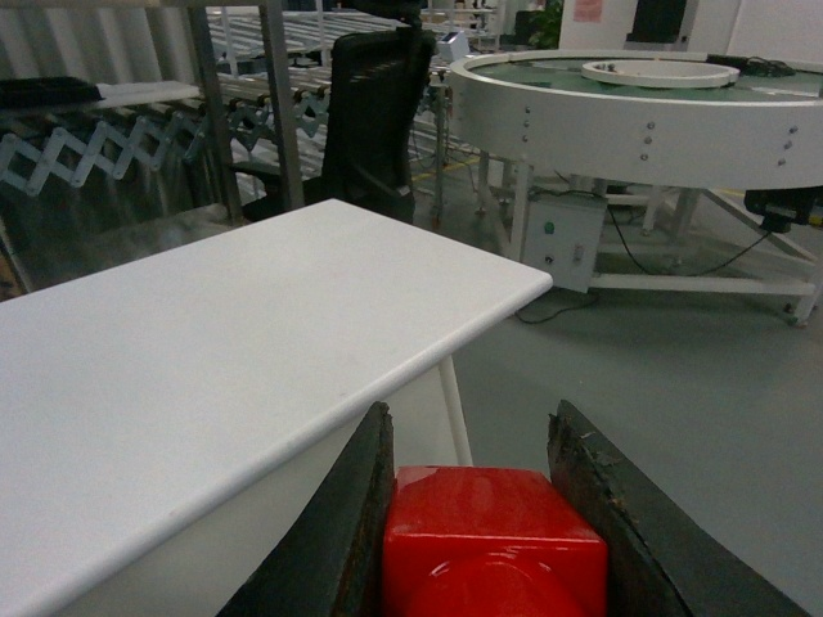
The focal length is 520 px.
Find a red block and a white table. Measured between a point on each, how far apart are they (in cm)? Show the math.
Red block: pixel (497, 540), depth ≈ 7.3 cm
White table: pixel (194, 373), depth ≈ 54.7 cm
Gap in the image plane ≈ 24.9 cm
Depth gap = 54.7 - 7.3 = 47.4 cm
Straight-line distance = √(gap in the image plane² + depth gap²) = √(24.9² + 47.4²) = 53.5 cm
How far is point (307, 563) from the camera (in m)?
0.063
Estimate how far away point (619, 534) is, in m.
0.073
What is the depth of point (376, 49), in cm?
135.5
